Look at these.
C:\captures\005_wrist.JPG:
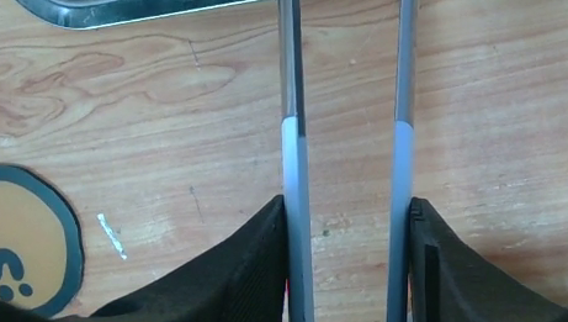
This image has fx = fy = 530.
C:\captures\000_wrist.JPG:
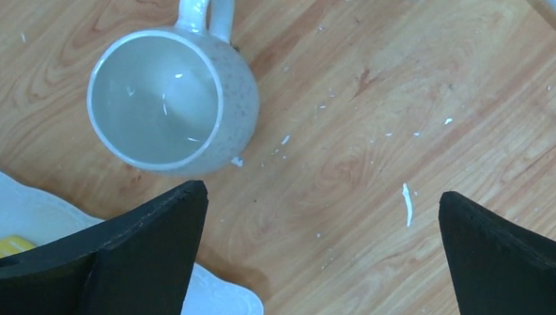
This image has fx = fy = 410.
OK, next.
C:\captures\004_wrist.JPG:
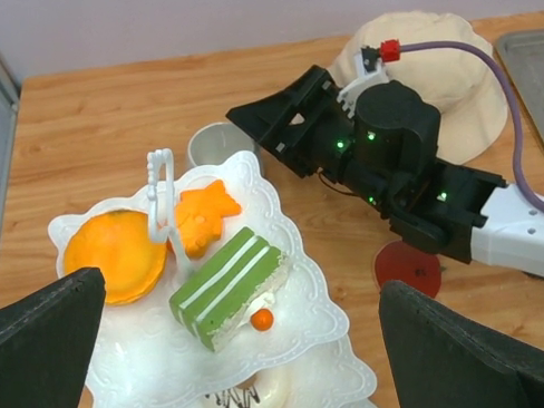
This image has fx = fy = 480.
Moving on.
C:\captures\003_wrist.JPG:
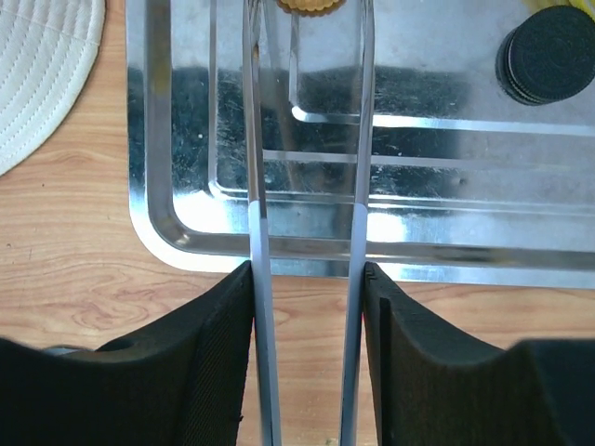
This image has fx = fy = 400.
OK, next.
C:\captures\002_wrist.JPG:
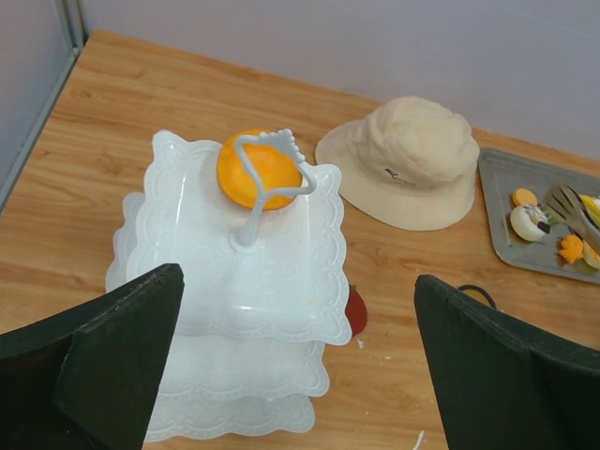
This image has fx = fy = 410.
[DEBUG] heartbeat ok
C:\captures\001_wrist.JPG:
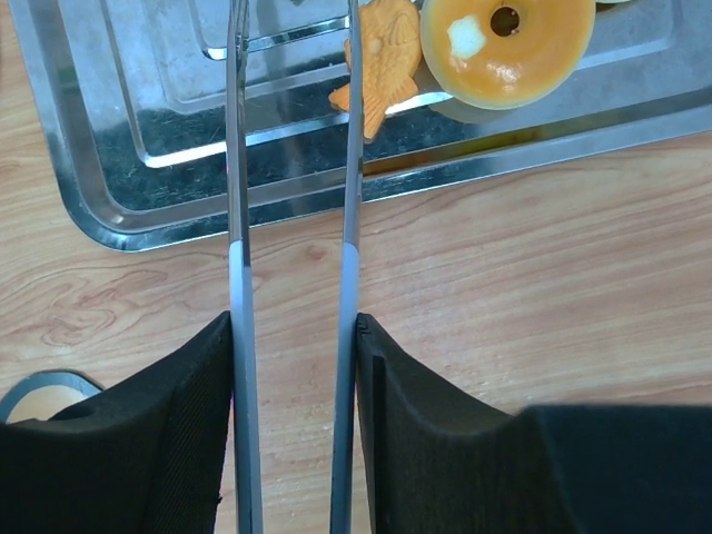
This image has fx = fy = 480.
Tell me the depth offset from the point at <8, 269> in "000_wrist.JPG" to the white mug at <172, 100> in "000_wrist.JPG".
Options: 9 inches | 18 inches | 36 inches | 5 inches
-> 9 inches
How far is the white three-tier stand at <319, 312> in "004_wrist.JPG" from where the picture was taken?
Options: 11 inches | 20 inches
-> 11 inches
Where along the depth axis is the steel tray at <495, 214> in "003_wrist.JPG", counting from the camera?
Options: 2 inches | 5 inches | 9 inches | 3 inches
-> 9 inches
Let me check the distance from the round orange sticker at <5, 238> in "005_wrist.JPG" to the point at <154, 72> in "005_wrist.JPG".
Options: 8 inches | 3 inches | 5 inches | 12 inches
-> 5 inches
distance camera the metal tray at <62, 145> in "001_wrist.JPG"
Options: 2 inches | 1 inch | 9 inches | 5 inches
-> 9 inches
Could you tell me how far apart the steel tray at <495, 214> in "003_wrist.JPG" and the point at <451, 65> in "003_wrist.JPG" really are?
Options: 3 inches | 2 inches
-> 3 inches
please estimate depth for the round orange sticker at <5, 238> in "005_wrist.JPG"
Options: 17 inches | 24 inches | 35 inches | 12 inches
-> 12 inches
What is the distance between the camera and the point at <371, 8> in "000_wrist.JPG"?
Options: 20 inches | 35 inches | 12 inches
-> 12 inches
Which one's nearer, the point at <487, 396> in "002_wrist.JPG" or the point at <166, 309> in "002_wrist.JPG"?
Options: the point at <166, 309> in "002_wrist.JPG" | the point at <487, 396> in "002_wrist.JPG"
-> the point at <487, 396> in "002_wrist.JPG"
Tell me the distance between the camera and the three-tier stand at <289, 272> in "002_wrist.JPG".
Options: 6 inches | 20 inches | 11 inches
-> 11 inches
